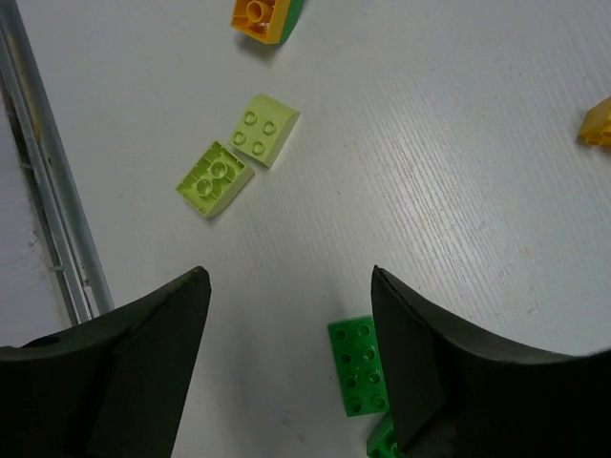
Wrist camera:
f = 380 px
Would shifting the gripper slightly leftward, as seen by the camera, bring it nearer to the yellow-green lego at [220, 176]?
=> yes
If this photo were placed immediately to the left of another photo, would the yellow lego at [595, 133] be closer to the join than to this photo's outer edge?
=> yes
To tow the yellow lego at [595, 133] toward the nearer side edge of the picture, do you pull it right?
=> yes
